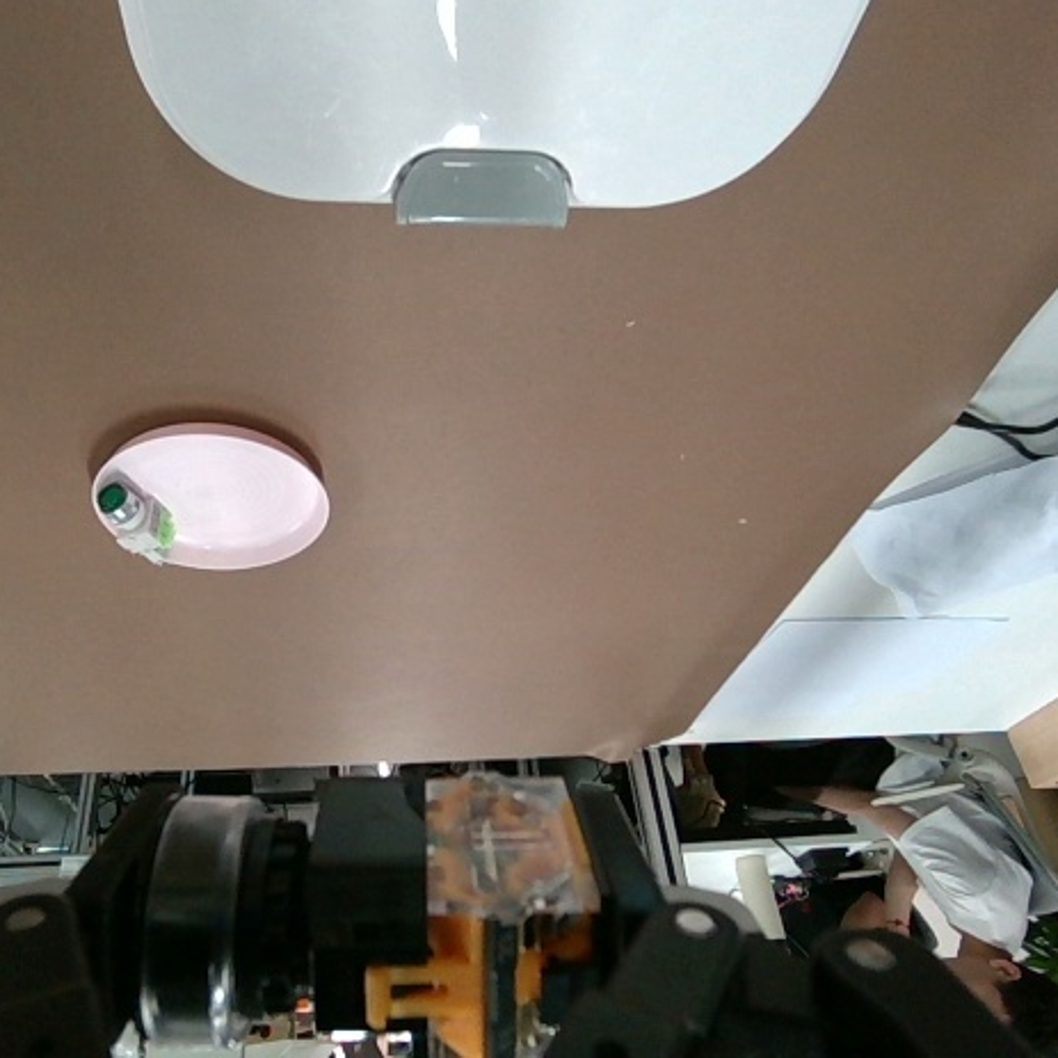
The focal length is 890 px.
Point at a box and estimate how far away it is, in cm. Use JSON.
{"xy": [499, 62], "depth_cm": 28.5}
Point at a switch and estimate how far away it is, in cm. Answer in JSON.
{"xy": [483, 924], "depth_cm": 11.5}
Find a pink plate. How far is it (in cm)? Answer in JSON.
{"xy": [247, 497], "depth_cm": 70.7}
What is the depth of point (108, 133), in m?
0.457
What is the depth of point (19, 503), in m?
0.714
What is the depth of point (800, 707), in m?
1.252
